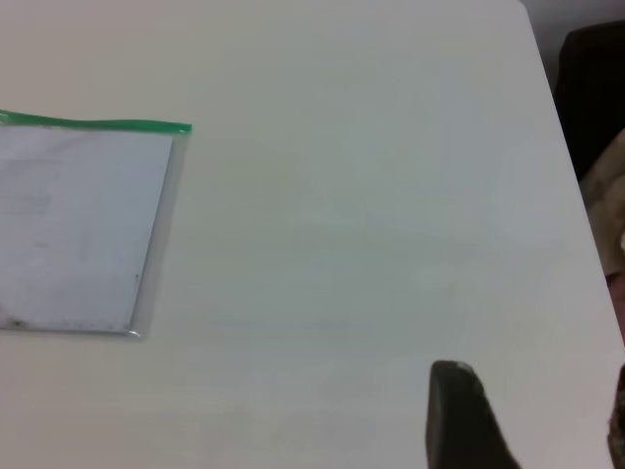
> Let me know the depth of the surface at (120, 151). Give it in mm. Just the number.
602
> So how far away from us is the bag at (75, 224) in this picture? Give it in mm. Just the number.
554
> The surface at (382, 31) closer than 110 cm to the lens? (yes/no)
yes
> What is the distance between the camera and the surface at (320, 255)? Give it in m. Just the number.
0.546
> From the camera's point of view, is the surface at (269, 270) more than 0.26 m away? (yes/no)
yes
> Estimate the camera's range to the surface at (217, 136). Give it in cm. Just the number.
61.8
